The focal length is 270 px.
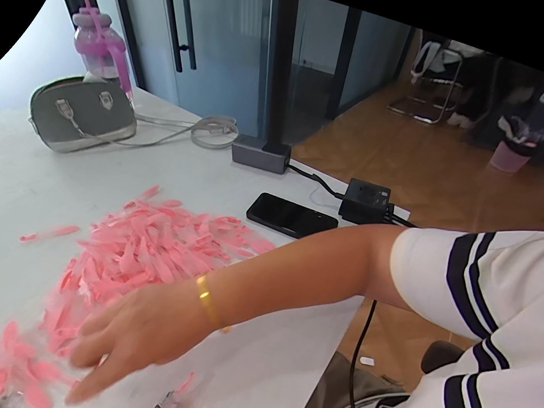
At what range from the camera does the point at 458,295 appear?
0.224 meters

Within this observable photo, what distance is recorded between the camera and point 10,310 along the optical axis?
1.123 ft

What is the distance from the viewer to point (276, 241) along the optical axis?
0.453m

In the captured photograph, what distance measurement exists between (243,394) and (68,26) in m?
0.830

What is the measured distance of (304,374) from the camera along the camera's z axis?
1.014ft

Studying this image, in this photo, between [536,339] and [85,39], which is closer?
[536,339]

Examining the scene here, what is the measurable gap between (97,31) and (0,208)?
17.25 inches

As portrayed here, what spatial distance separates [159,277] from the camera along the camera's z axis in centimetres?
36.2

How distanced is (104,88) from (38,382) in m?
0.581

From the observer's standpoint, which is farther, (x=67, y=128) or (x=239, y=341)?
(x=67, y=128)

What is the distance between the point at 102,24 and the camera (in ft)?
2.092

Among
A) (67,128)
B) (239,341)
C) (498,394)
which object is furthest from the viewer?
(67,128)

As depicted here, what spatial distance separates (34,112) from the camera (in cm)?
56.0

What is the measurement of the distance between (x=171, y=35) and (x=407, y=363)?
2.179 m

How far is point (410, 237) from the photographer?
0.914ft

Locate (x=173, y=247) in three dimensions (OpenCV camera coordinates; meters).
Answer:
(-0.145, 0.064, 0.393)

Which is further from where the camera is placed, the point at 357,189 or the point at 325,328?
the point at 357,189

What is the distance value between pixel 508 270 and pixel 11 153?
2.844 ft

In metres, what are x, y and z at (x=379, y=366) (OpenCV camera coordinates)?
(0.416, 0.628, 1.033)

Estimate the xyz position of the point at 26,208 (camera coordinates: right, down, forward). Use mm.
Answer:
(-438, 8, 476)

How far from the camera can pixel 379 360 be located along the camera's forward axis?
1037mm

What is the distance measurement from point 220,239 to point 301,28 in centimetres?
122.1

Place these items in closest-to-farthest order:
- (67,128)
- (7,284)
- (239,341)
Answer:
(239,341), (7,284), (67,128)
